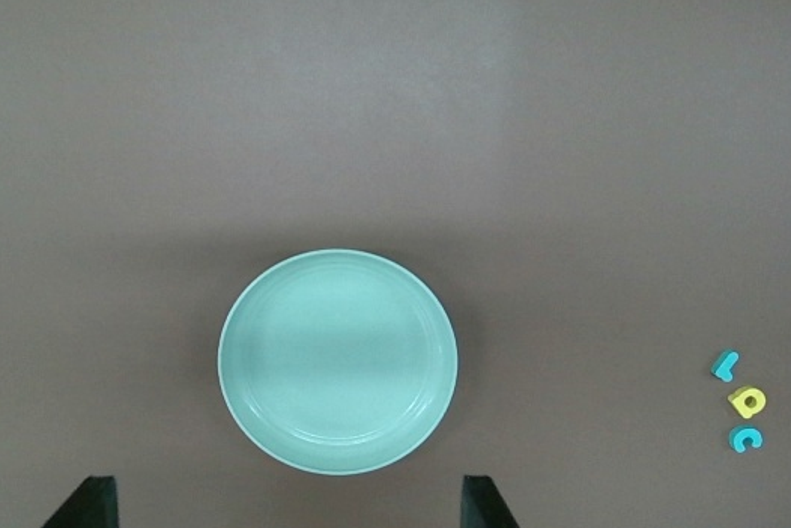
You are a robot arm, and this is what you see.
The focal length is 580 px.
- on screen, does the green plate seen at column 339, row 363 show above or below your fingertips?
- above
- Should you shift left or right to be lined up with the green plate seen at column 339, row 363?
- right
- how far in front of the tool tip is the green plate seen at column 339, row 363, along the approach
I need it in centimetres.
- 33.5 cm
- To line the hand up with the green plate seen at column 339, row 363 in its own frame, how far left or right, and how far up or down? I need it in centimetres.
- right by 1.9 cm and down by 4.9 cm
